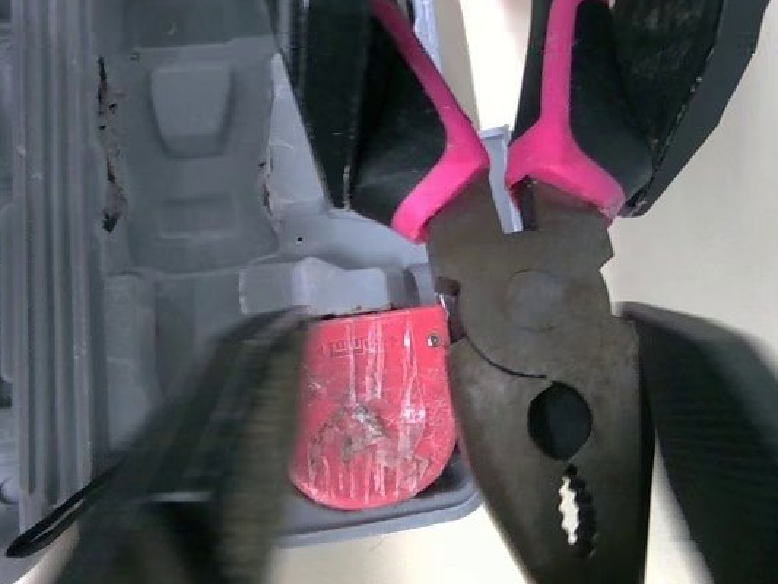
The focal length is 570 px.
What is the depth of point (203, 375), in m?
0.072
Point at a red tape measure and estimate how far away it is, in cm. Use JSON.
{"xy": [371, 405], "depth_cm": 18.2}
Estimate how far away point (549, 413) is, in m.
0.081
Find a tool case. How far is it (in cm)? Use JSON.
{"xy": [162, 158], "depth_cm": 19.1}
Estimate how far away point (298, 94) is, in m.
0.072
